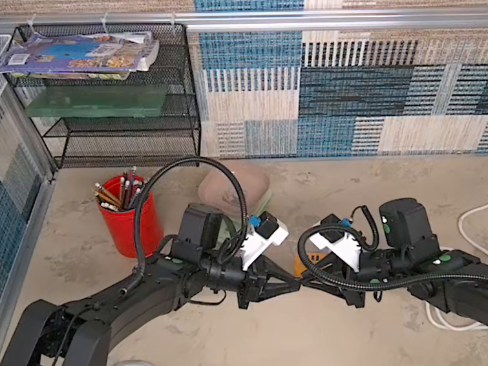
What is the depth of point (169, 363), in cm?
91.3
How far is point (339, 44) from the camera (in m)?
1.031
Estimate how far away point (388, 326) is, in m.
0.955
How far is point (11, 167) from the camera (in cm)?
111.5
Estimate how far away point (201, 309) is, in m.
0.982
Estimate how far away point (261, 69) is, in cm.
108.0
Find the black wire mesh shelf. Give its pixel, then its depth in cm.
(150, 115), 95.1 cm
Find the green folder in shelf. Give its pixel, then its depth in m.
(55, 101), 1.008 m
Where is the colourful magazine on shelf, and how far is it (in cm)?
(114, 55), 83.0 cm
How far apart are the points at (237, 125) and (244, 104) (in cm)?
6.4
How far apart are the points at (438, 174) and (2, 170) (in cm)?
101.8
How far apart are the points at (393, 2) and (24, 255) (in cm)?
96.5
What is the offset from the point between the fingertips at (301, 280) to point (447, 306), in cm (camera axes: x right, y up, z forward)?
17.8, -0.8, -17.8
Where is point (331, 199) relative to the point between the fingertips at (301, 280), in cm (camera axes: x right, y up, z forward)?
9.9, 14.2, 35.1
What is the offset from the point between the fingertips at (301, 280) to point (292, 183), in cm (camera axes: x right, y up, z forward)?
0.6, 18.0, 36.7
